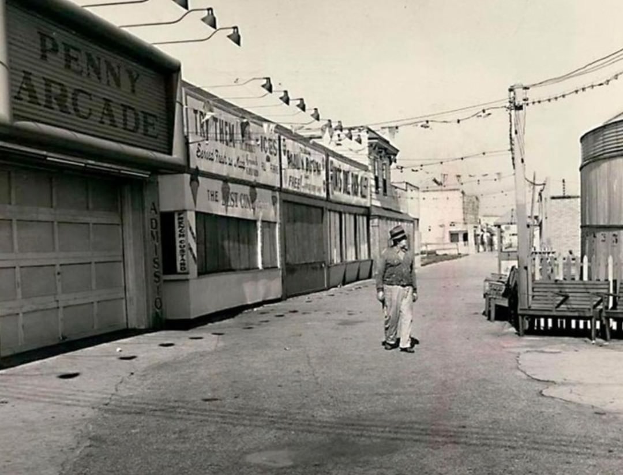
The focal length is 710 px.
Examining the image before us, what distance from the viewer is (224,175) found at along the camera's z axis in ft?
53.4

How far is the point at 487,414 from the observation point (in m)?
6.91

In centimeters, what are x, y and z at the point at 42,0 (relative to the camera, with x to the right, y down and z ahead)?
(-362, -319, 961)

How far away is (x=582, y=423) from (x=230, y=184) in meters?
11.5

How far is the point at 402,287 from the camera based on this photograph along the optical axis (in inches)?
431

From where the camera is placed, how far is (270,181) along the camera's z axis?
64.4 feet

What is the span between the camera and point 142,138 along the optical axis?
494 inches

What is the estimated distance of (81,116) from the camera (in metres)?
10.6

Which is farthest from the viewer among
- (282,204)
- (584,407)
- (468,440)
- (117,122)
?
(282,204)

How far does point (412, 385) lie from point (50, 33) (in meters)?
6.84

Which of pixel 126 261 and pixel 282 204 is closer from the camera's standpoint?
pixel 126 261

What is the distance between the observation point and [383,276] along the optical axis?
11070 mm

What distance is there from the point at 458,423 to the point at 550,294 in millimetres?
6486

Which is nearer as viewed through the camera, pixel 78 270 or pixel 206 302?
pixel 78 270

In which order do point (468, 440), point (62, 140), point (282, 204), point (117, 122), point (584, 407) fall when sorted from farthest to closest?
point (282, 204) > point (117, 122) > point (62, 140) > point (584, 407) > point (468, 440)

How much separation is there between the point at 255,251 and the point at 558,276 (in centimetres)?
828

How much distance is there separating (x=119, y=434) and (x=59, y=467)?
3.06ft

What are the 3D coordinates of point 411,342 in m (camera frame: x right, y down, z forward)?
(1.58, 1.66, 11.31)

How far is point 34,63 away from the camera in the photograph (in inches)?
376

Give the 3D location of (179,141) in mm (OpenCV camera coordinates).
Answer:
(-2510, -1824, 13609)

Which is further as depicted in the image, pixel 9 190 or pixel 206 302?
pixel 206 302

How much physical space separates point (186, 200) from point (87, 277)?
2667mm

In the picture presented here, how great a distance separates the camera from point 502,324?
46.6ft
